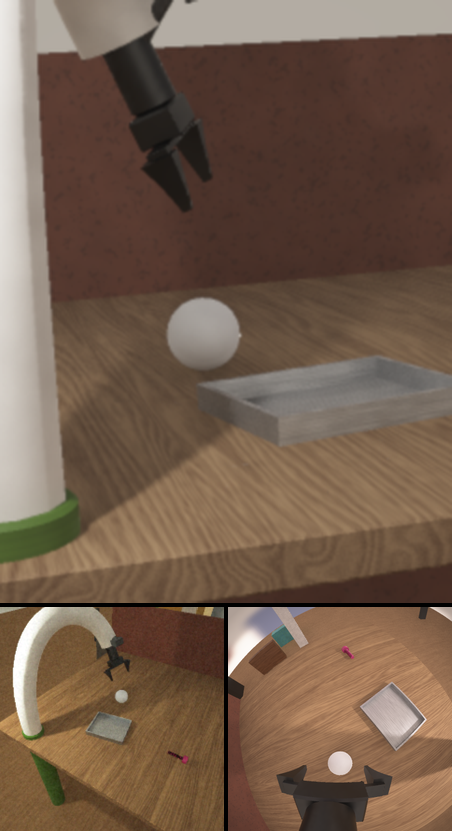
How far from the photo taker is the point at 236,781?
0.308m

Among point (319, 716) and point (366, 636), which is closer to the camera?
point (319, 716)

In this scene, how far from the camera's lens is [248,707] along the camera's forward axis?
1.655 feet

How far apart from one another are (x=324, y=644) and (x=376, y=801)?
70.7 cm

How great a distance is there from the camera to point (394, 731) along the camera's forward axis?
29.8cm

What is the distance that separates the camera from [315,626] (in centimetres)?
173.1

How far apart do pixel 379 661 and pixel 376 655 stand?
0.138 ft

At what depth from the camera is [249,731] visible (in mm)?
451

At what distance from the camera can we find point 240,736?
46.7 cm

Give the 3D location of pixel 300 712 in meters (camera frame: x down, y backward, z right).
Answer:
(-0.026, -0.394, -0.150)

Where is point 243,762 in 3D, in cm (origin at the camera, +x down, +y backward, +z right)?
(24.9, -41.4, -54.7)

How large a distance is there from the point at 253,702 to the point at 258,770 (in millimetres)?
380

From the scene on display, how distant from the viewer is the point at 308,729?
1.202ft

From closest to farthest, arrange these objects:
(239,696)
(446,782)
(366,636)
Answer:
(446,782) < (366,636) < (239,696)

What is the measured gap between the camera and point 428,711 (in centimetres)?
28.5

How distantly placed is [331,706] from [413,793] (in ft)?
1.321

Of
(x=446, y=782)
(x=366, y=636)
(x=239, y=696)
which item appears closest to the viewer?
(x=446, y=782)

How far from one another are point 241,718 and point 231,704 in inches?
5.45

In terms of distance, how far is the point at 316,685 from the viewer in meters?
0.409

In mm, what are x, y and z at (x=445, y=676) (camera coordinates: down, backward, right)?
(-550, -872, 1368)

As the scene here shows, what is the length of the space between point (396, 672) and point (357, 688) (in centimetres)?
16.9
